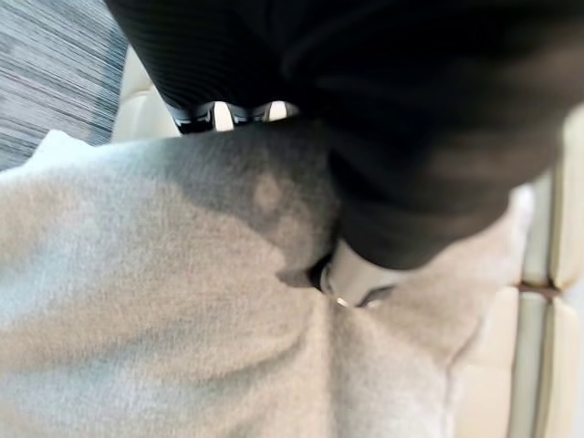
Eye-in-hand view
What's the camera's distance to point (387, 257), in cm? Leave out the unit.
8.1
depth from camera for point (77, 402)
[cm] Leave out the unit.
9.7
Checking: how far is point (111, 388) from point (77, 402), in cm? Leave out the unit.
1.6
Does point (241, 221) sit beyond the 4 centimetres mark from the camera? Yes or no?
yes
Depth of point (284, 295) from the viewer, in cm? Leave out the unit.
10.3
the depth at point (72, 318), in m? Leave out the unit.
0.091
